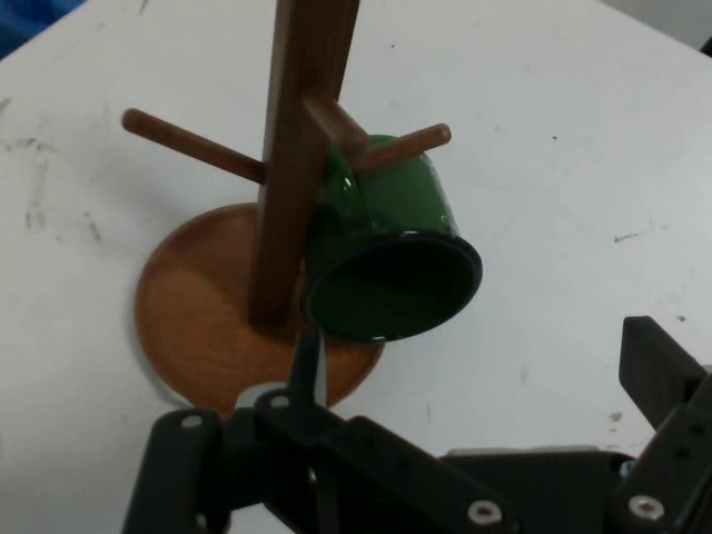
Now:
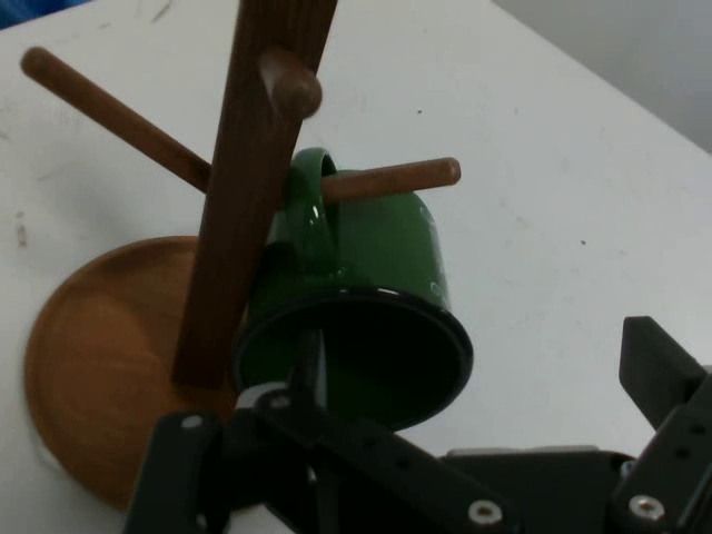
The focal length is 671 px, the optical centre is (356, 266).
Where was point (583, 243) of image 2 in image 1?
[556, 138]
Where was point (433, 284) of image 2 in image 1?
[442, 217]
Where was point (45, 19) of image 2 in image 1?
[48, 31]
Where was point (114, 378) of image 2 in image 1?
[206, 330]
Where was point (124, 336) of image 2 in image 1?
[203, 296]
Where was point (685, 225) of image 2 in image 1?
[641, 102]
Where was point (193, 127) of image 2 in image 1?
[203, 105]
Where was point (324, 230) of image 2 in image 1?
[356, 194]
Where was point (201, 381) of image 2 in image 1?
[272, 319]
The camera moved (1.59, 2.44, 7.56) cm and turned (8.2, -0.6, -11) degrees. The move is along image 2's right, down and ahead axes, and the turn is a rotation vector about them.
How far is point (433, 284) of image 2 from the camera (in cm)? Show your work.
In image 1: (442, 217)
Lens distortion: small
Without the rotation = (442, 217) rotated by (-8.2, 0.6, 11) degrees = (448, 331)
Disparity in y = 331 − 284 = 47 px
Pixels from centre = 331 − 266 = 65 px
Depth = (focal length × move down − pixels from centre × move ahead) / disparity = (671 × 2.44 − 65 × 7.56) / 47 = (1637.24 − 491.4) / 47 = 1145.84 / 47 = 24.4 cm
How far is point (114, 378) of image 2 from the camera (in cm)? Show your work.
In image 1: (206, 330)
Lens distortion: small
Without the rotation = (206, 330) rotated by (-8.2, 0.6, 11) degrees = (191, 398)
Disparity in x = 191 − 114 = 77 px
Pixels from centre = 191 − 356 = -165 px
Depth = (focal length × move right − pixels from centre × move ahead) / disparity = (671 × 1.59 − (-165) × 7.56) / 77 = (1066.89 − (-1247.4)) / 77 = 2314.29 / 77 = 30.1 cm
